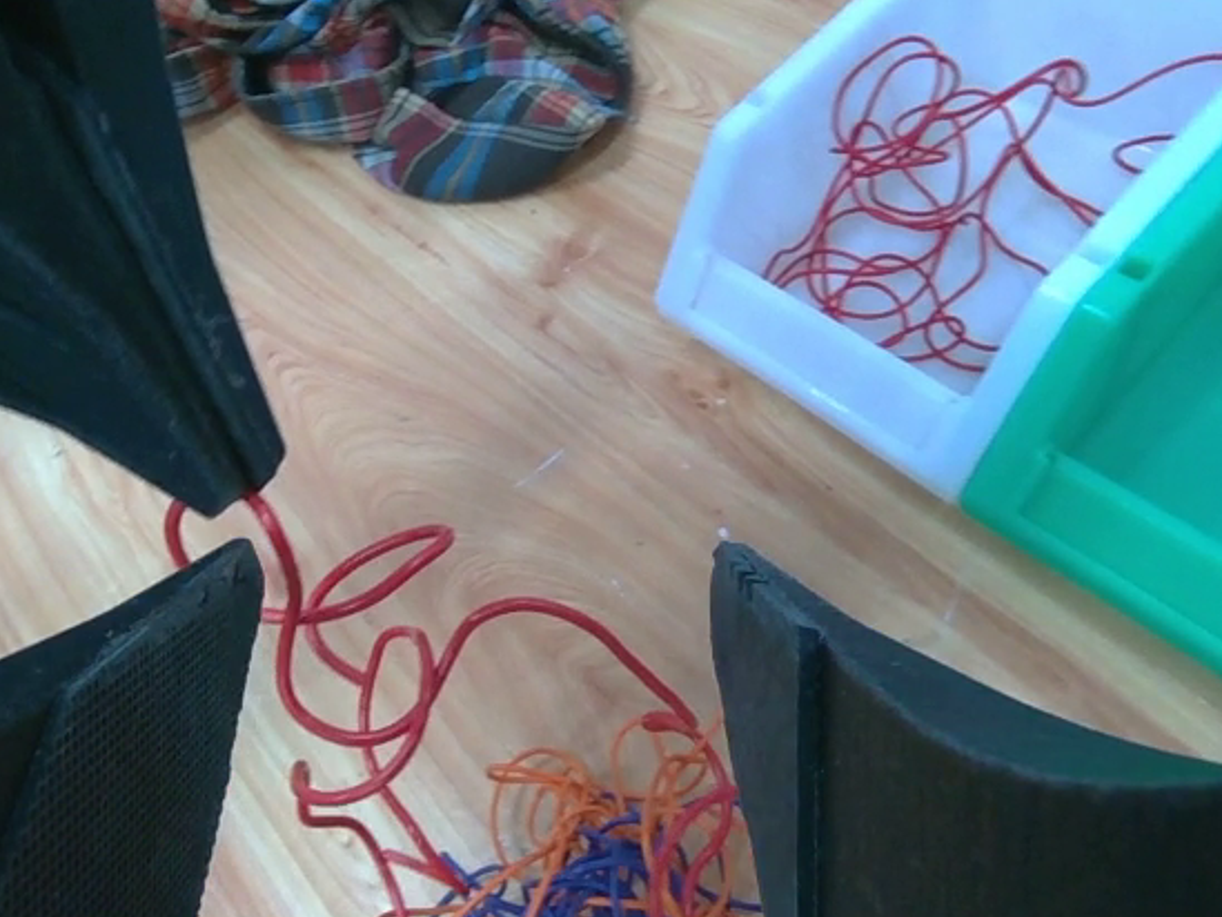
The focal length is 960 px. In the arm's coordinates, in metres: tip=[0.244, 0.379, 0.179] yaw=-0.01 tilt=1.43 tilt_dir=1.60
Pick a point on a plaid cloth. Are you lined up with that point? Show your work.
Plaid cloth: at (406, 34)
Going straight down, the gripper lands at: (648, 793)
Gap right in the picture ≈ -0.083 m
Gap up in the picture ≈ 0.328 m
Picture right, in the arm's axes = (cos(yaw), sin(yaw)) = (cos(-0.01), sin(-0.01)) = (1.000, -0.010)
Picture up, in the arm's axes = (-sin(yaw), cos(yaw)) = (0.010, 1.000)
Move = gap right * picture right + gap up * picture up = -0.083 * (1.000, -0.010) + 0.328 * (0.010, 1.000) = (-0.080, 0.329) m
Target = tip + move = (0.244, 0.379) + (-0.080, 0.329) = (0.164, 0.708) m
Distance to move = sqrt((-0.080)^2 + 0.329^2) = 0.339 m
Lined up (within 0.02 m)? 0.339 >= 0.02, so no
